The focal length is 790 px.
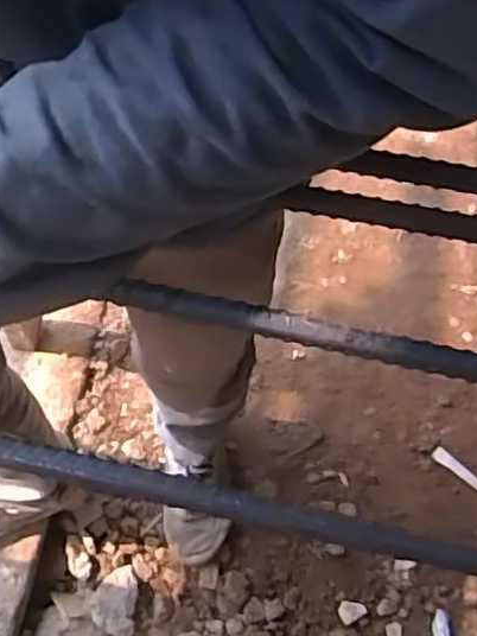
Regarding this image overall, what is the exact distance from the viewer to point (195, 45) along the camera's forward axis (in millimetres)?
271

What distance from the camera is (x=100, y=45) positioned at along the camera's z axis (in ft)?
0.933

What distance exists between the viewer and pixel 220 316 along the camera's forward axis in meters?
0.342

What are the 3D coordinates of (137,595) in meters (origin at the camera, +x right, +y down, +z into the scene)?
(-0.151, 0.410, 1.141)

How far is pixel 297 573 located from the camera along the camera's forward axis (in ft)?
3.896

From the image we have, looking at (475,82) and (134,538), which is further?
(134,538)

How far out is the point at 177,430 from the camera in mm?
1019

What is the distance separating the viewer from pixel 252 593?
115.7 centimetres

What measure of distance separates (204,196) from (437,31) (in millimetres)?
94

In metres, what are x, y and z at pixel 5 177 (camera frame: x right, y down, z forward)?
(-0.083, -0.050, 0.275)

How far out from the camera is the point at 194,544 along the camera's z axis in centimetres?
114.6

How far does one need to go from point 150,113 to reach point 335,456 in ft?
3.504

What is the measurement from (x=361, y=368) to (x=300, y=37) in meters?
1.131

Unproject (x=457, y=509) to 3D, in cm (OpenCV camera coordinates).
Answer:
(33.5, 29.8, 124.5)

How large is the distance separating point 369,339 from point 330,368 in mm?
1005

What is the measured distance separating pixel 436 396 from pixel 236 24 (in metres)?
1.133

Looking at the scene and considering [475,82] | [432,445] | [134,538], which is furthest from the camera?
[432,445]

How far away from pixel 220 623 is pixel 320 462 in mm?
303

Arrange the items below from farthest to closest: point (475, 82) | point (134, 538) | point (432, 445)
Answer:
point (432, 445)
point (134, 538)
point (475, 82)

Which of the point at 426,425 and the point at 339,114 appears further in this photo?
the point at 426,425

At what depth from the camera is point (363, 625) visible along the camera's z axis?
1158mm

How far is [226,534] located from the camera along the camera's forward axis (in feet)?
3.831
